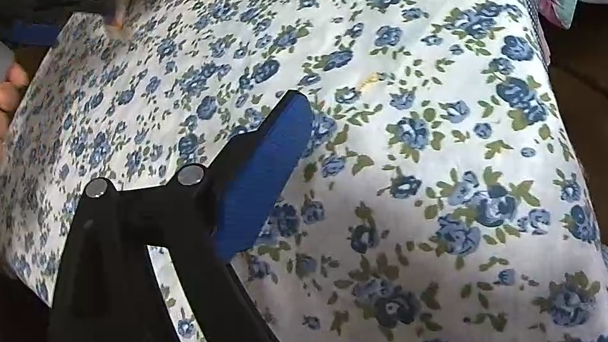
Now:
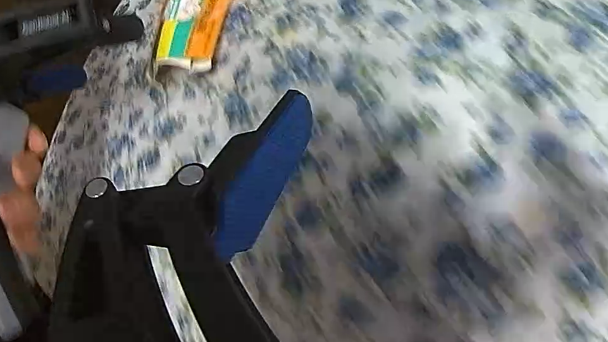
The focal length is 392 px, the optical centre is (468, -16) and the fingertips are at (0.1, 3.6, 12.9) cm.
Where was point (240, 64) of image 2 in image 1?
[174, 19]
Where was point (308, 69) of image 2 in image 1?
[223, 13]
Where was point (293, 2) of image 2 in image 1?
out of view
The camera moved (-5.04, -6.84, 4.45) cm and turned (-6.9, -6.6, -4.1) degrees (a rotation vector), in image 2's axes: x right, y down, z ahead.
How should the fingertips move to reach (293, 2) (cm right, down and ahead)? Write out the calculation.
In image 1: out of view, so can't triangulate
Estimated depth ≈ 24.6 cm
Right of the camera ≈ -11.8 cm
Down from the camera ≈ 1.2 cm
From the fingertips = (right, down, depth) - fingertips = (-11.8, 1.2, 24.6) - (0.1, 3.6, 12.9) = (-11.9, -2.4, 11.7) cm
Between the fingers? no
